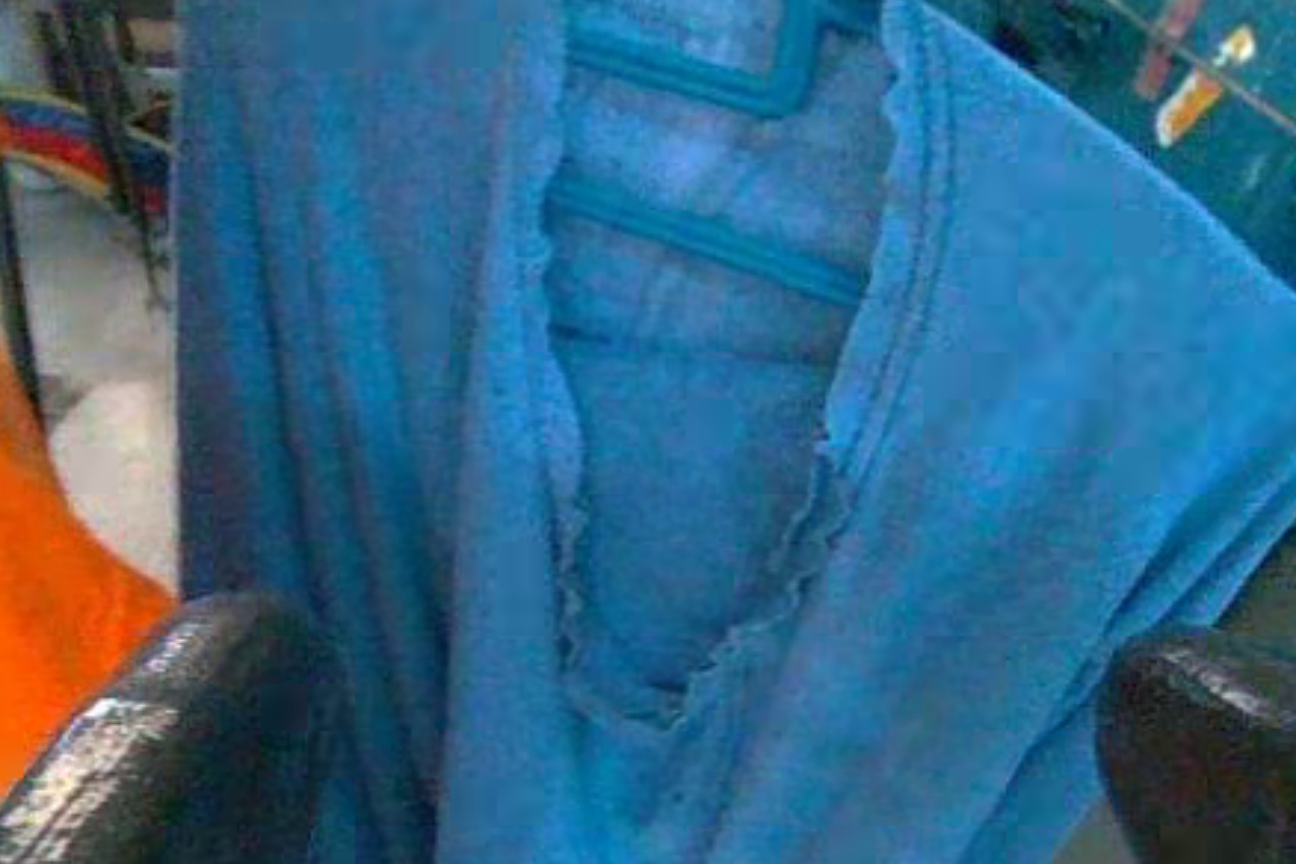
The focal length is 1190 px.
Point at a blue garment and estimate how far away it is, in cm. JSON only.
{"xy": [720, 587], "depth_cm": 37.4}
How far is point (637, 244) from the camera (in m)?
0.334
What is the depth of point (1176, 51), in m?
0.675
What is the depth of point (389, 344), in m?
0.380
